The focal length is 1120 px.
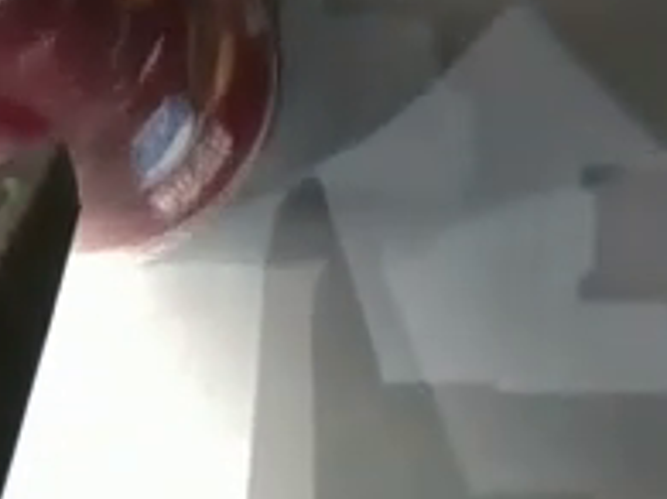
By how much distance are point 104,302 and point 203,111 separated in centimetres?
5.4

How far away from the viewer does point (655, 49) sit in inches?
8.80

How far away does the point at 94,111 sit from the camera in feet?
0.490

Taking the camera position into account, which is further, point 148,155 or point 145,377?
point 145,377

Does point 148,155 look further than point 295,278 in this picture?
No

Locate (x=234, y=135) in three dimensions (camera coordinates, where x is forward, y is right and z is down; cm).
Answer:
(19.4, -1.7, -2.0)

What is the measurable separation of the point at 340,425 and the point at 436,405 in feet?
0.059

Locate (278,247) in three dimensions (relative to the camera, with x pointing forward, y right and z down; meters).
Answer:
(0.217, -0.010, 0.000)

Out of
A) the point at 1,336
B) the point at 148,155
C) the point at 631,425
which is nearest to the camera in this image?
the point at 1,336

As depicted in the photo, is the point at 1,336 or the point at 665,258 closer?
the point at 1,336

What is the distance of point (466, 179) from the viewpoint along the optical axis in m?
0.219

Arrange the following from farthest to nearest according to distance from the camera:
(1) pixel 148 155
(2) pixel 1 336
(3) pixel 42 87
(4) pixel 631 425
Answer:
(4) pixel 631 425, (1) pixel 148 155, (3) pixel 42 87, (2) pixel 1 336

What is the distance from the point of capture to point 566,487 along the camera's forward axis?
20.4 cm

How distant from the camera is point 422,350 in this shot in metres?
0.211

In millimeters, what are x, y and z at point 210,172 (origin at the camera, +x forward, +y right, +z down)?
(191, -21, -13)

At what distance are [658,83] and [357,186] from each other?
65 millimetres

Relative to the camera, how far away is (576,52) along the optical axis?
22.4 cm

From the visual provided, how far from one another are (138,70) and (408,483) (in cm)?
9.5

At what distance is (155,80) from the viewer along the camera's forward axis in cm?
15.6

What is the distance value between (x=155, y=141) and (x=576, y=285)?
8.8 cm

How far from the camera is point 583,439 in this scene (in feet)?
0.675

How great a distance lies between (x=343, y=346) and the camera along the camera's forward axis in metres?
0.211
